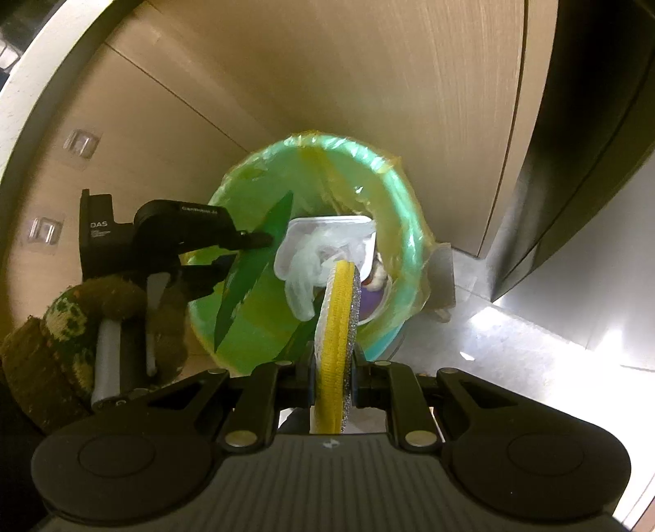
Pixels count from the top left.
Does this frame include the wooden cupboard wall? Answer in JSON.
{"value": true}
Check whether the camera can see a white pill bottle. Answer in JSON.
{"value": false}
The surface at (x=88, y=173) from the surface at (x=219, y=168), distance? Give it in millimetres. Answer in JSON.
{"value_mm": 214}
